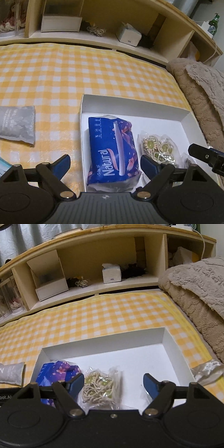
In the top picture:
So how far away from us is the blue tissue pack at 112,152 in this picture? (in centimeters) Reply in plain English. The z-distance from the camera to the blue tissue pack at 112,152 is 17 centimeters.
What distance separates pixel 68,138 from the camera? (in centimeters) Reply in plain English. The range from the camera to pixel 68,138 is 22 centimeters.
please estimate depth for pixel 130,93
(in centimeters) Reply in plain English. Pixel 130,93 has a depth from the camera of 36 centimeters.
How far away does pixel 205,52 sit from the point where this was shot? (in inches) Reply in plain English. From the viewpoint of this photo, pixel 205,52 is 26 inches away.
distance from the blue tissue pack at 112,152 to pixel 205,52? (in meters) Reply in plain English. distance from the blue tissue pack at 112,152 to pixel 205,52 is roughly 0.94 meters
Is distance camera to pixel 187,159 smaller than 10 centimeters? no
